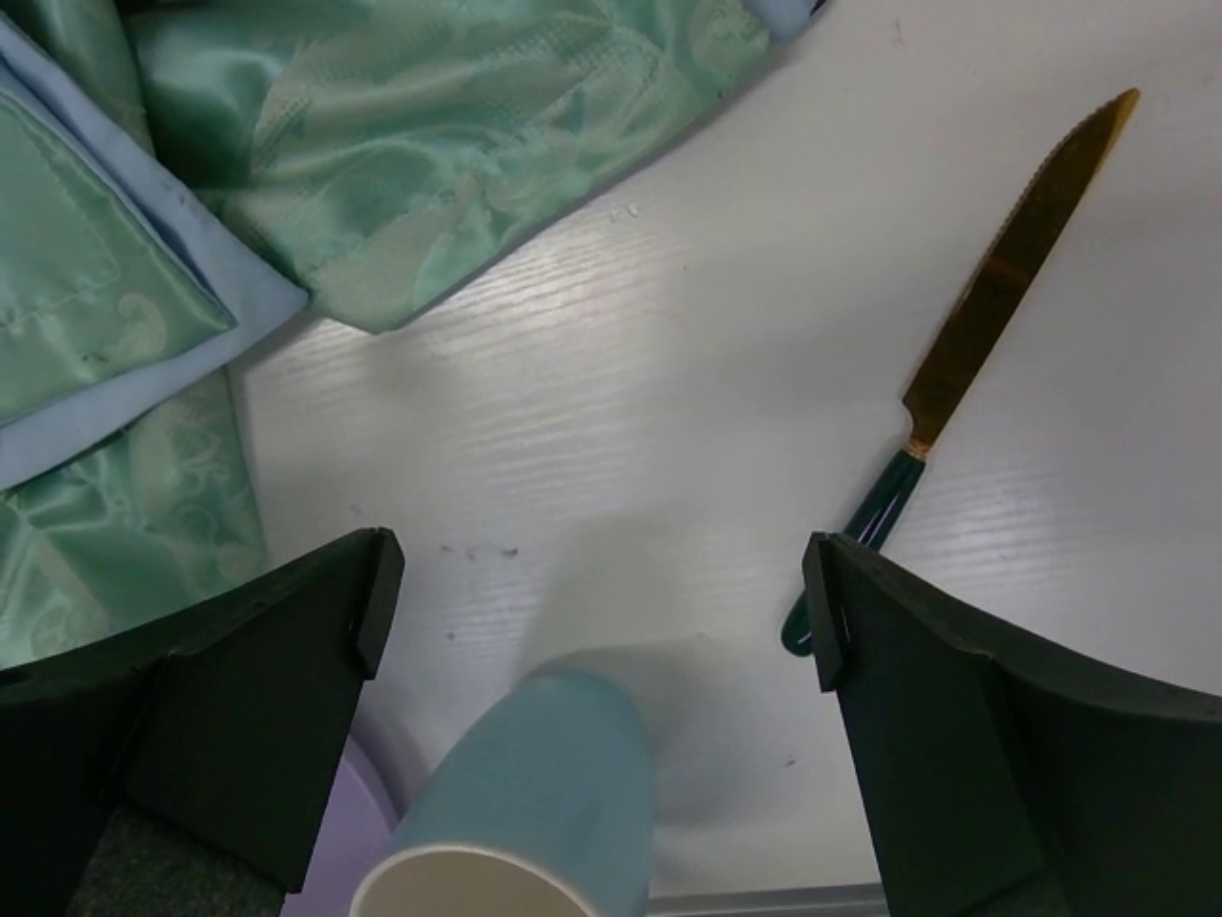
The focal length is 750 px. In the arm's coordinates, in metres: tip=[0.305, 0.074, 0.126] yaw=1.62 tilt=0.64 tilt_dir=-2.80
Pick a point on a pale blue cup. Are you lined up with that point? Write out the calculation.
Pale blue cup: at (531, 820)
Spot straight below the gripper: (684, 423)
Offset right in the picture ≈ -0.028 m
Offset up in the picture ≈ -0.095 m
Picture right, in the arm's axes = (cos(yaw), sin(yaw)) = (cos(1.62), sin(1.62)) = (-0.049, 0.999)
Picture up, in the arm's axes = (-sin(yaw), cos(yaw)) = (-0.999, -0.049)
Move = offset right × picture right + offset up × picture up = -0.028 × (-0.049, 0.999) + (-0.095) × (-0.999, -0.049) = (0.096, -0.023) m
Target = tip + move = (0.305, 0.074) + (0.096, -0.023) = (0.401, 0.051) m
Length of the move = √(0.096² + (-0.023)²) = 0.099 m
Lined up (within 0.02 m)? 0.099 ≥ 0.02, so no
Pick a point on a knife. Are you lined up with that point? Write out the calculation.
Knife: at (999, 285)
Spot straight below the gripper: (684, 423)
Offset right in the picture ≈ 0.095 m
Offset up in the picture ≈ 0.047 m
Picture right, in the arm's axes = (cos(yaw), sin(yaw)) = (cos(1.62), sin(1.62)) = (-0.049, 0.999)
Picture up, in the arm's axes = (-sin(yaw), cos(yaw)) = (-0.999, -0.049)
Move = offset right × picture right + offset up × picture up = 0.095 × (-0.049, 0.999) + 0.047 × (-0.999, -0.049) = (-0.052, 0.093) m
Target = tip + move = (0.305, 0.074) + (-0.052, 0.093) = (0.253, 0.167) m
Length of the move = √((-0.052)² + 0.093²) = 0.107 m
Lined up (within 0.02 m)? 0.107 ≥ 0.02, so no
